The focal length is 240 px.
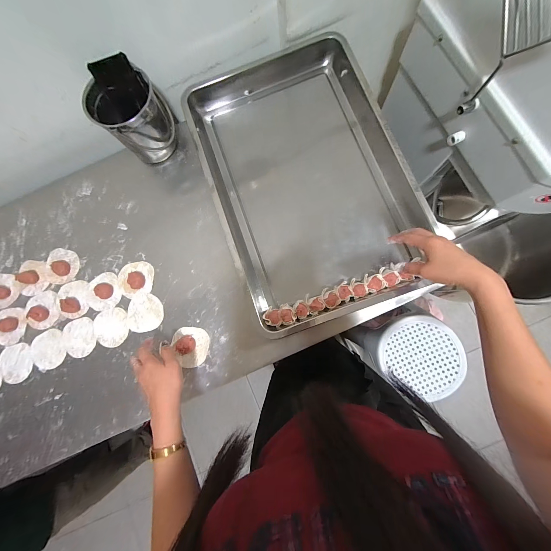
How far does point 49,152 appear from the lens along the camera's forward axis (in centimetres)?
63.4

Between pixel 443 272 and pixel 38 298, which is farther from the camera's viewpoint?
pixel 38 298

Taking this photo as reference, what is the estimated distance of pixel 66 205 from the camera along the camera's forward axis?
57.4 centimetres

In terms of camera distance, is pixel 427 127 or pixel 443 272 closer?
pixel 443 272

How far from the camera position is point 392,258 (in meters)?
0.502

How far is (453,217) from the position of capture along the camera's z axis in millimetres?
1040

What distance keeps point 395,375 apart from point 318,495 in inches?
28.68

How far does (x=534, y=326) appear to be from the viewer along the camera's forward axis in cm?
119.4

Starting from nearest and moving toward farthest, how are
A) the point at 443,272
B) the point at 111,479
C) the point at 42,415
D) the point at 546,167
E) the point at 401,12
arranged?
the point at 443,272
the point at 546,167
the point at 42,415
the point at 401,12
the point at 111,479

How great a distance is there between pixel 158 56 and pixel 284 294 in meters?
0.598

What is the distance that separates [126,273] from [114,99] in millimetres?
364

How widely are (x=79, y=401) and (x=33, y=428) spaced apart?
0.362 feet

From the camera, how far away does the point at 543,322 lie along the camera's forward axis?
3.831 ft

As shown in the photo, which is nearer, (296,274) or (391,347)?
(296,274)

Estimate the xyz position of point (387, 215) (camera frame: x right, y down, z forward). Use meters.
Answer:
(0.240, -0.128, 0.513)

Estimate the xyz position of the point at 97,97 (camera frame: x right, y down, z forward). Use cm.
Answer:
(-35.6, -35.6, 47.9)

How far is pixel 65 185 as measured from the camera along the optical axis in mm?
575

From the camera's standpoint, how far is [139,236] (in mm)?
554

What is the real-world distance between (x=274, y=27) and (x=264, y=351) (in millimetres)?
692

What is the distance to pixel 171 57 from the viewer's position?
543 millimetres

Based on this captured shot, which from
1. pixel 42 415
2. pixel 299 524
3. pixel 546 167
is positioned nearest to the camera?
pixel 299 524

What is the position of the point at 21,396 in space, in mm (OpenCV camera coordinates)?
(-547, 261, 518)

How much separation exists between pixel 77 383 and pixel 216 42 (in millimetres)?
813
